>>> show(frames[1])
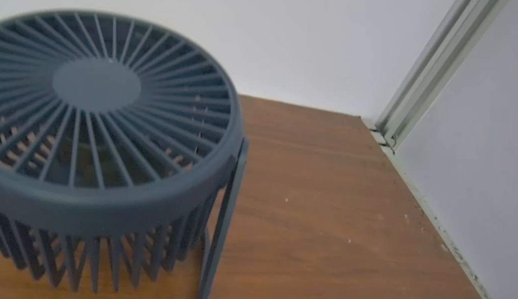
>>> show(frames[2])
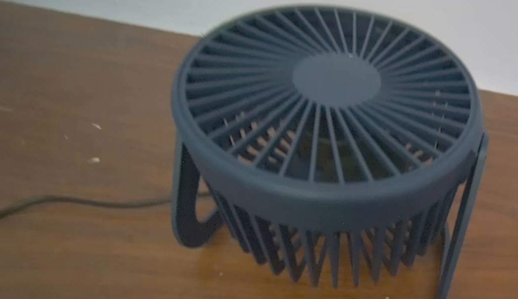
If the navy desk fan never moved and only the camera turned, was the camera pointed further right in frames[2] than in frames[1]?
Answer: No.
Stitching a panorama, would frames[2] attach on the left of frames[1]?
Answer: Yes.
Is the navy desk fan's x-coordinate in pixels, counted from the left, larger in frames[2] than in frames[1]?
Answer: Yes.
